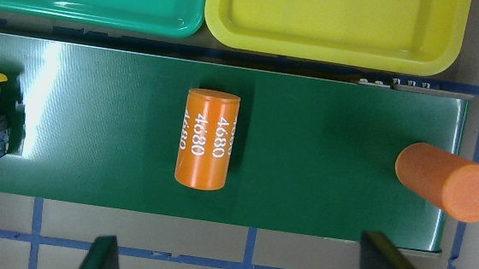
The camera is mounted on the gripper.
Input: What lateral offset do the fingertips have to make up to be aligned with the toppled orange cylinder at (441, 176) in cm?
Output: right 17.2 cm
Input: How far forward, along the gripper's axis, is the toppled orange cylinder at (441, 176) from the tips of the jaws in cm?
Output: about 14.8 cm
